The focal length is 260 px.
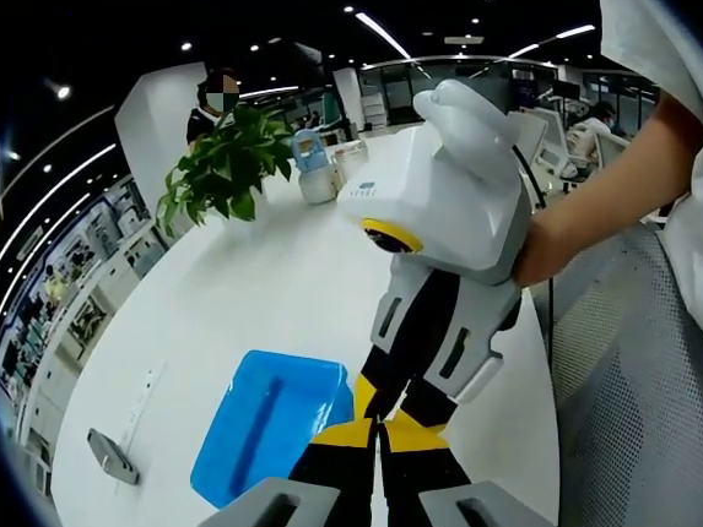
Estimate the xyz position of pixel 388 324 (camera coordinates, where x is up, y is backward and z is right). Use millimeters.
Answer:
(-38, -159, 23)

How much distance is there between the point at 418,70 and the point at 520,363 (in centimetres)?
581.4

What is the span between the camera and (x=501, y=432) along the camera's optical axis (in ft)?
0.545

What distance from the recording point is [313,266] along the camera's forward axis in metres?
0.462

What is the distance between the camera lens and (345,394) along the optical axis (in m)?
0.220

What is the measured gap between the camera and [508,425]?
168 mm

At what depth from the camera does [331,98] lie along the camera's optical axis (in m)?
1.736

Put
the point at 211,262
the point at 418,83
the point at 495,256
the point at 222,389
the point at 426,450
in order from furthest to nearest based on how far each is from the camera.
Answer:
the point at 418,83 → the point at 211,262 → the point at 222,389 → the point at 495,256 → the point at 426,450

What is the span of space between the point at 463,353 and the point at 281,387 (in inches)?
9.13

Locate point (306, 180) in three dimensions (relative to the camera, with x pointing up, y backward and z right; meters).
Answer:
(0.227, -0.677, -0.127)

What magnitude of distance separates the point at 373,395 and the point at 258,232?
0.621 meters

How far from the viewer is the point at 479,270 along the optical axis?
9.5 cm

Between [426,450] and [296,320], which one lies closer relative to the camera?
[426,450]

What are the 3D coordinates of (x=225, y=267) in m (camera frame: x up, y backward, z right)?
(-0.004, -0.576, -0.307)

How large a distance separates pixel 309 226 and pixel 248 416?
453 mm

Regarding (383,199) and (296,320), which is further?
(296,320)

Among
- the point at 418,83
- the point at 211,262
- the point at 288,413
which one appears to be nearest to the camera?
the point at 288,413

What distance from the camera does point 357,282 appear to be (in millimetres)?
392

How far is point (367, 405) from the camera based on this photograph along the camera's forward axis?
14.9 cm

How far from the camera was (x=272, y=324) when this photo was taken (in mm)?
370

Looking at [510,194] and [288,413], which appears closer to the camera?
[510,194]

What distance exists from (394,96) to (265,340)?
5690 millimetres
